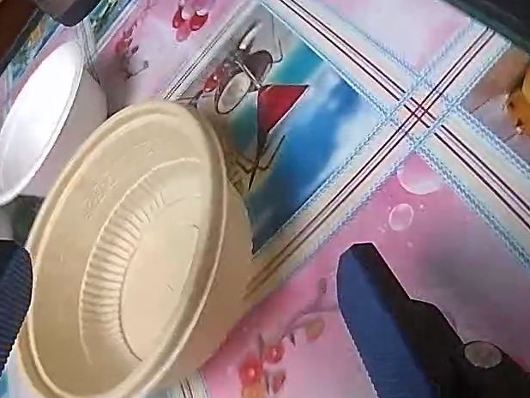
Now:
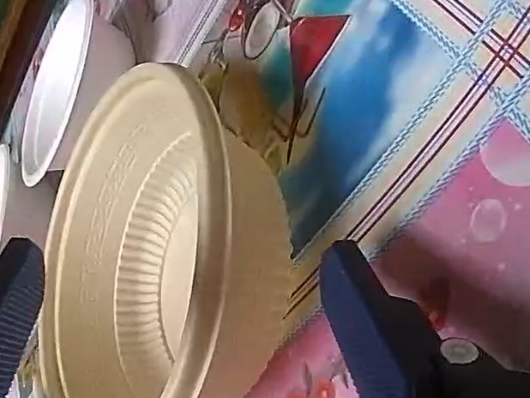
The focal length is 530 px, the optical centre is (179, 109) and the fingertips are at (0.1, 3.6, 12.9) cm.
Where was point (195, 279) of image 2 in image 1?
[191, 268]
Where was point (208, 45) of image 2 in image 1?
[184, 101]
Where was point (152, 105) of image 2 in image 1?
[146, 135]
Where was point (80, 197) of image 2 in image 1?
[62, 210]
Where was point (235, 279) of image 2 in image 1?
[221, 268]
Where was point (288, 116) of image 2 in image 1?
[252, 155]
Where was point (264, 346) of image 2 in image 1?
[227, 322]
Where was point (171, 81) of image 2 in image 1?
[175, 115]
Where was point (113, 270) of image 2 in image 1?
[82, 275]
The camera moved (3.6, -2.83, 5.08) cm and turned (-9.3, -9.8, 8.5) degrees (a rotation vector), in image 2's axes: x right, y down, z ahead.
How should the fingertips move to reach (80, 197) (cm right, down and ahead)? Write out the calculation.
Match in image 1: (62, 210)
Lens distortion: small
Without the rotation = (62, 210) rotated by (9.3, 9.8, -8.5) degrees = (165, 131)
Shift in x = 165 - 80 = 85 px
Pixels from centre = 165 - 179 = -14 px
Depth = (focal length * move right - pixels from centre * move ahead) / shift = (530 * 3.6 - (-14) * 5.08) / 85 = (1908 - (-71.12)) / 85 = 1979.12 / 85 = 23.3 cm
Right of the camera ~ -4.5 cm
Down from the camera ~ 4.0 cm
Offset = (right, down, depth) - fingertips = (-4.5, 4.0, 23.3) - (0.1, 3.6, 12.9) = (-4.6, 0.4, 10.4) cm
Would closing now pinch that exact spot? no
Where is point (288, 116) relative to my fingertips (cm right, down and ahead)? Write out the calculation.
Match in image 1: (252, 155)
Lens distortion: small
Without the rotation = (252, 155) rotated by (9.3, 9.8, -8.5) degrees = (347, 50)
Shift in y = 50 - 116 = -66 px
Pixels from centre = 50 - 109 = -59 px
Depth = (focal length * move down - pixels from centre * move ahead) / shift = (530 * (-2.83) - (-59) * 5.08) / (-66) = (-1499.9 - (-299.72)) / (-66) = -1200.18 / (-66) = 18.2 cm
Right of the camera = (x - centre x) * depth / focal length = (288 - 179) * 18.2 / 530 = 3.7 cm
Down from the camera = (y - centre y) * depth / focal length = (116 - 109) * 18.2 / 530 = 0.2 cm
Offset = (right, down, depth) - fingertips = (3.7, 0.2, 18.2) - (0.1, 3.6, 12.9) = (3.6, -3.4, 5.3) cm
Would closing now pinch that exact spot? no
